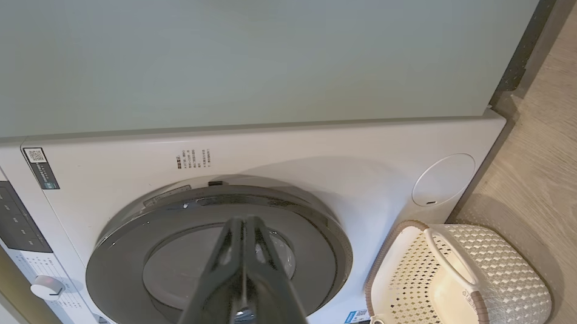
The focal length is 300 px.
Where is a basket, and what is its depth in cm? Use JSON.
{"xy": [430, 290], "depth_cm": 62.8}
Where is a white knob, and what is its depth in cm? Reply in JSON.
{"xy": [47, 287], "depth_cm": 50.2}
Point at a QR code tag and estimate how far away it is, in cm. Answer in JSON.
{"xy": [36, 157], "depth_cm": 34.8}
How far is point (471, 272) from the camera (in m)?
0.39
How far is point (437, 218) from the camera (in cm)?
55.1
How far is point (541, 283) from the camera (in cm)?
40.1
